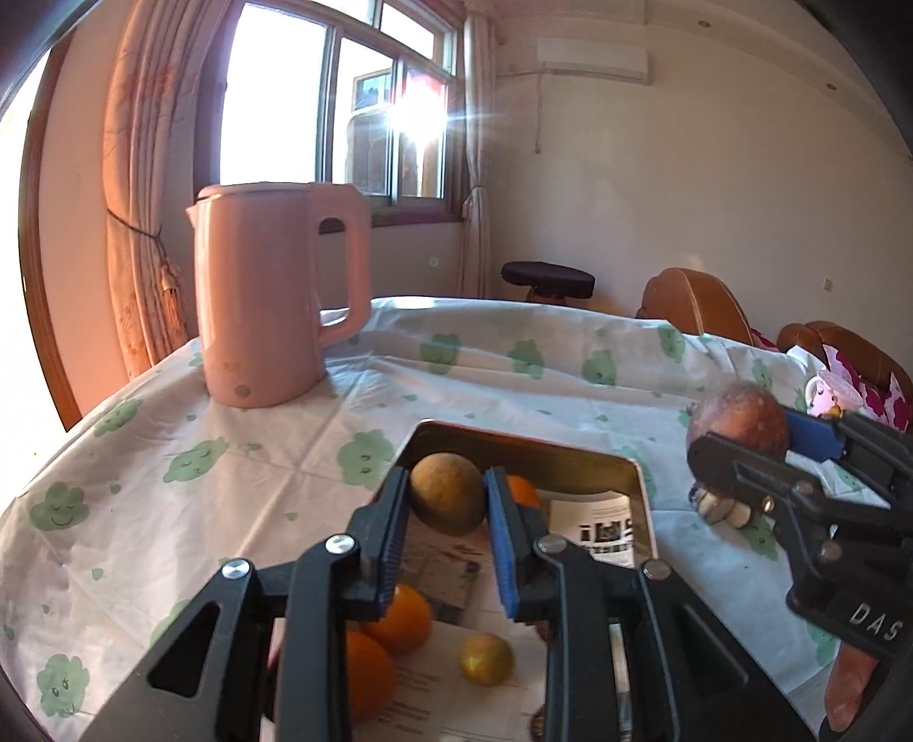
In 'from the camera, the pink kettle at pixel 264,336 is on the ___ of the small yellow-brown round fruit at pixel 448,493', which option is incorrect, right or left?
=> right
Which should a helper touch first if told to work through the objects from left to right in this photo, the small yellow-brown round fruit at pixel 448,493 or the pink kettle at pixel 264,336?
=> the pink kettle
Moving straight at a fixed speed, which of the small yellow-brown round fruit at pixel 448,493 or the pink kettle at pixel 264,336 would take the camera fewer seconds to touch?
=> the small yellow-brown round fruit
